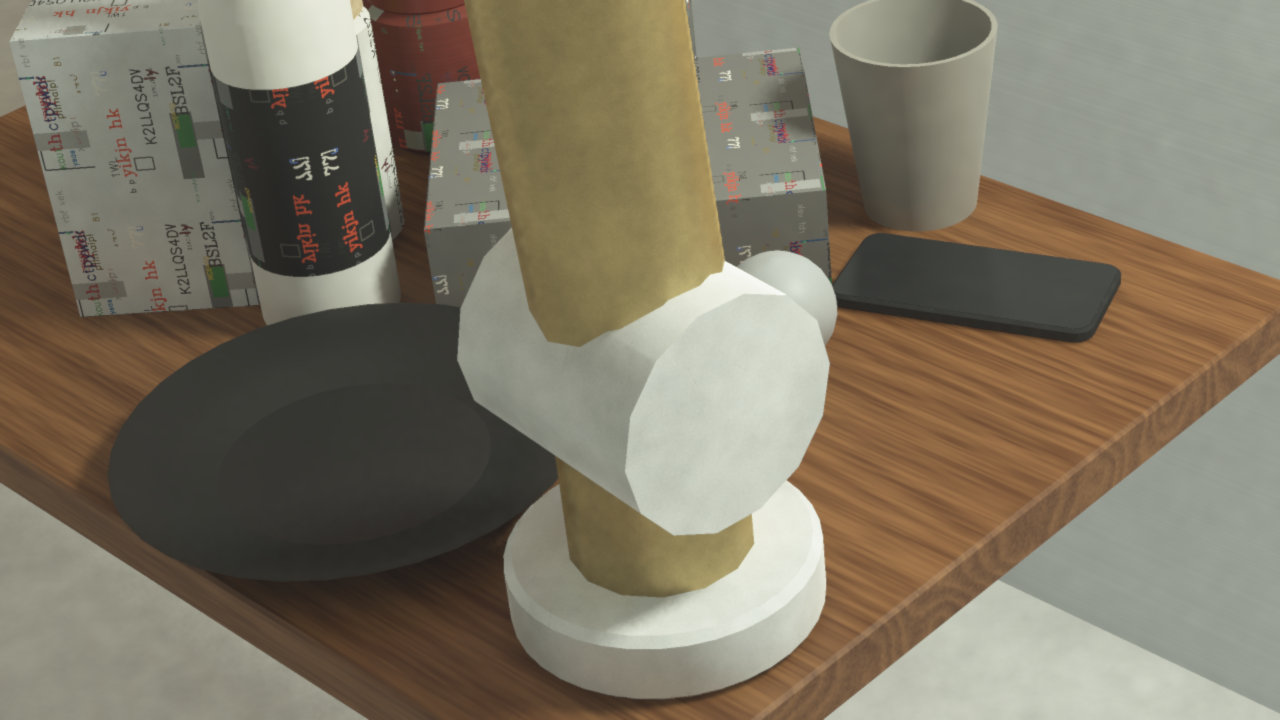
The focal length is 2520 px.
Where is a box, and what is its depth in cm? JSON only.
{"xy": [134, 155], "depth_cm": 133.0}
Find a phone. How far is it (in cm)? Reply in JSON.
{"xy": [978, 287], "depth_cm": 130.8}
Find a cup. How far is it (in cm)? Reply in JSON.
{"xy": [916, 105], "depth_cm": 132.3}
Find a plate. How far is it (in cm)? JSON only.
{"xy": [323, 450], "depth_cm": 124.8}
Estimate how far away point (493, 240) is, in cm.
131.8
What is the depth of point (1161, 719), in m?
1.936
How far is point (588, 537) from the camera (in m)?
1.073
